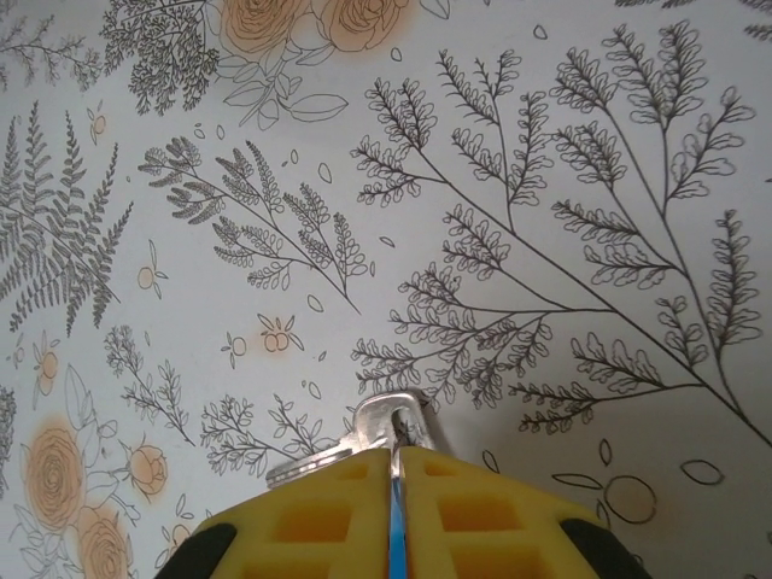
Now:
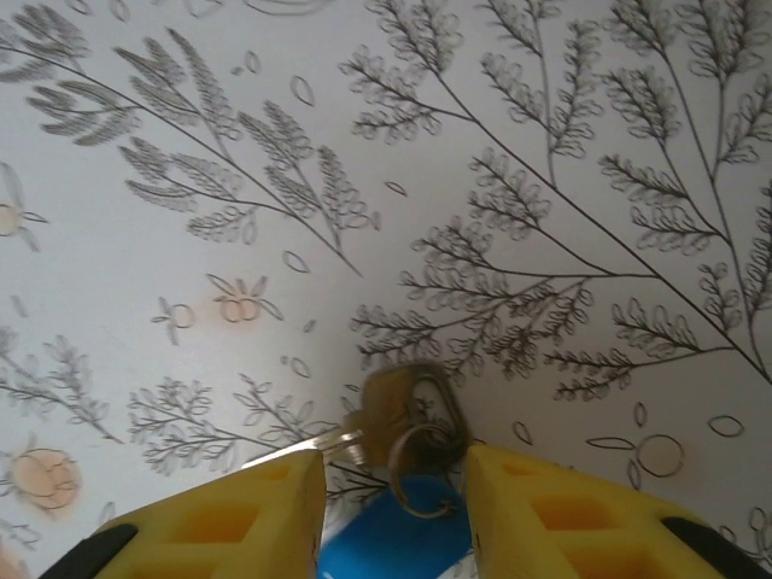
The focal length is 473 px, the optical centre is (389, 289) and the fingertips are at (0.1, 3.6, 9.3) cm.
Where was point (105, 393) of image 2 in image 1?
[188, 405]
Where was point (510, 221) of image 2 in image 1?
[477, 264]
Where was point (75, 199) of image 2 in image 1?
[184, 261]
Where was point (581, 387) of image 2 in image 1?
[545, 419]
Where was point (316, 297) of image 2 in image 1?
[328, 331]
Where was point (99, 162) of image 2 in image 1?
[200, 235]
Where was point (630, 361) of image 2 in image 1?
[591, 395]
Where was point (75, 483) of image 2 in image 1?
[164, 475]
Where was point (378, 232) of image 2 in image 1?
[373, 277]
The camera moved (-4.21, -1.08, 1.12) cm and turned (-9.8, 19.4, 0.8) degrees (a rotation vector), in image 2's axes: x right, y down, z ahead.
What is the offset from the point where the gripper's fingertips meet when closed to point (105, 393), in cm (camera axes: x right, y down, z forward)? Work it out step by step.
In image 1: (188, 405)
Lens distortion: small
Corrected for the turn = (188, 405) rotated by (9.8, -19.4, -0.8) degrees = (-30, 343)
Parallax in x = -30 - 105 = -135 px
Pixels from centre = -30 - 389 = -419 px
Depth = (focal length · move right - pixels from centre · move ahead) / parallax = (473 · (-4.21) - (-419) · 1.12) / (-135) = (-1991.33 - (-469.28)) / (-135) = -1522.05 / (-135) = 11.3 cm
Right of the camera = (x - centre x) · depth / focal length = (105 - 389) · 11.3 / 473 = -6.8 cm
Down from the camera = (y - centre y) · depth / focal length = (393 - 289) · 11.3 / 473 = 2.5 cm
From the fingertips = (right, down, depth) - fingertips = (-6.8, 2.5, 11.3) - (0.1, 3.6, 9.3) = (-6.9, -1.1, 2.0) cm
Would closing now pinch that exact spot? no
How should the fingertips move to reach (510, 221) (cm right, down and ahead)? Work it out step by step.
In image 1: (477, 264)
Lens distortion: small
Corrected for the turn = (477, 264) rotated by (9.8, -19.4, -0.8) degrees = (314, 181)
Parallax in x = 314 - 510 = -196 px
Pixels from centre = 314 - 389 = -75 px
Depth = (focal length · move right - pixels from centre · move ahead) / parallax = (473 · (-4.21) - (-75) · 1.12) / (-196) = (-1991.33 - (-84)) / (-196) = -1907.33 / (-196) = 9.7 cm
Right of the camera = (x - centre x) · depth / focal length = (510 - 389) · 9.7 / 473 = 2.5 cm
Down from the camera = (y - centre y) · depth / focal length = (221 - 289) · 9.7 / 473 = -1.4 cm
From the fingertips = (right, down, depth) - fingertips = (2.5, -1.4, 9.7) - (0.1, 3.6, 9.3) = (2.4, -5.0, 0.4) cm
Would closing now pinch that exact spot? no
